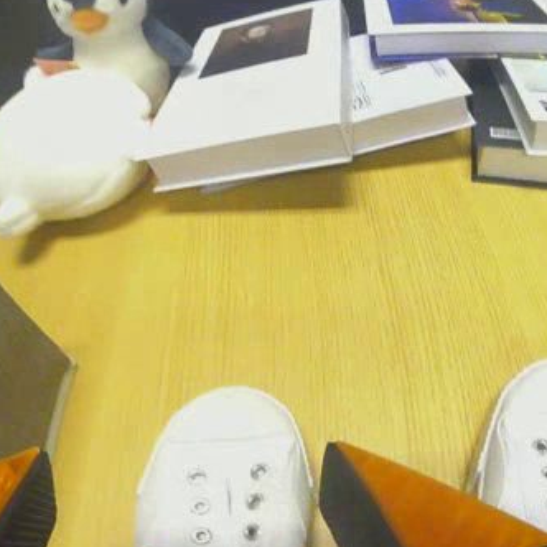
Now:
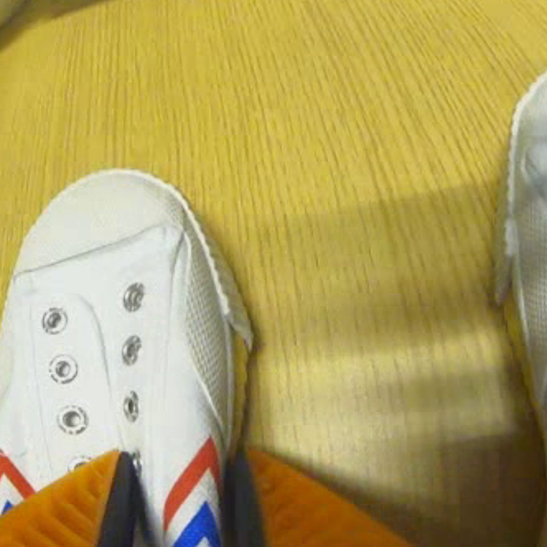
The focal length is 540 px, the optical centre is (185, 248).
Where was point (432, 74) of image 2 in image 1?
[457, 341]
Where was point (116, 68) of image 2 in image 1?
[228, 282]
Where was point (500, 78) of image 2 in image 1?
[502, 354]
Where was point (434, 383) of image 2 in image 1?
hidden
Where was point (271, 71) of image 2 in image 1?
[348, 318]
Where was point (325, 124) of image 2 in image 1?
[380, 367]
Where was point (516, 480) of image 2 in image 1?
out of view
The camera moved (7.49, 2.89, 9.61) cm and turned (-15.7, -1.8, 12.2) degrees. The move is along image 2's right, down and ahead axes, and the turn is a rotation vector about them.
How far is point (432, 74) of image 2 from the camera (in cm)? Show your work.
Match in image 1: (457, 341)
Lens distortion: too large to triangulate
Depth by eye ≈ 19.7 cm
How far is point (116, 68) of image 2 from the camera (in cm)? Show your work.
Match in image 1: (228, 282)
Lens distortion: too large to triangulate
Depth by eye ≈ 28.2 cm
